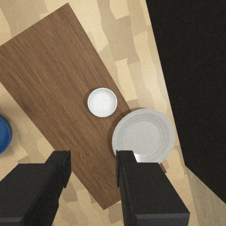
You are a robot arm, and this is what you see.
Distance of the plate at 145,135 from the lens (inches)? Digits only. 16.5
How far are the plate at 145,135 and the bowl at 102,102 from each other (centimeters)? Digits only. 16.5
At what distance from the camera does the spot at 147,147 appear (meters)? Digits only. 0.428
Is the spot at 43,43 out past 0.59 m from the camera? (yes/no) No
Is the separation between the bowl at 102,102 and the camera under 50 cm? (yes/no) Yes
